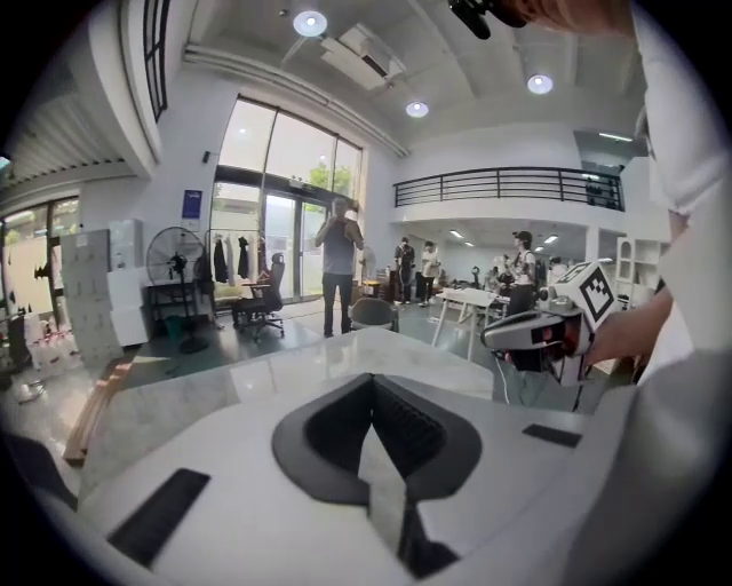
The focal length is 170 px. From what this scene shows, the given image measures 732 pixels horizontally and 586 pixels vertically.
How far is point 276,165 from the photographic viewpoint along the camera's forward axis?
8.928 ft

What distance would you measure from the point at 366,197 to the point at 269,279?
336.6 cm

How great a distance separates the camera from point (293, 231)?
3.345 meters

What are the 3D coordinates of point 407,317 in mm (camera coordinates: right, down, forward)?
(783, 519, 3334)

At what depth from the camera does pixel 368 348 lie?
2.319ft

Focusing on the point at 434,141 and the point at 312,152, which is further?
the point at 434,141

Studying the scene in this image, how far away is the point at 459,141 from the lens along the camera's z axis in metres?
3.475

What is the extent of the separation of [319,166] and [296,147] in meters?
0.677

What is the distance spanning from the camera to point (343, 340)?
2.508 ft

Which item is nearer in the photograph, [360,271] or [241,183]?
[241,183]

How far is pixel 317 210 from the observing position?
3.623 metres

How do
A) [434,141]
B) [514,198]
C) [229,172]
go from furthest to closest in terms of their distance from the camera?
[434,141]
[514,198]
[229,172]

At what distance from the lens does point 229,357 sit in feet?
5.010

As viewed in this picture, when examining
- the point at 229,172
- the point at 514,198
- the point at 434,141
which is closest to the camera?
the point at 229,172

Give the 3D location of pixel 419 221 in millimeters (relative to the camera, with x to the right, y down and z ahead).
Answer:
(1491, -2041, 4726)

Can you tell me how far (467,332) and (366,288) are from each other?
7.684 feet

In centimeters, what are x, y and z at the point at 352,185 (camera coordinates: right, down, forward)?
(-40.7, -282.6, 419.8)

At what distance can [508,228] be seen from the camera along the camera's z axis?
366.3 cm

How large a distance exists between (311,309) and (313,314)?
28.4 centimetres

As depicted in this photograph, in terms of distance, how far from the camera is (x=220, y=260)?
2.188m

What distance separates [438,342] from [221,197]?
13.812ft

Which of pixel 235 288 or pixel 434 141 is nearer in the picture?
pixel 235 288

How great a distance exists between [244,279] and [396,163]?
18.357ft
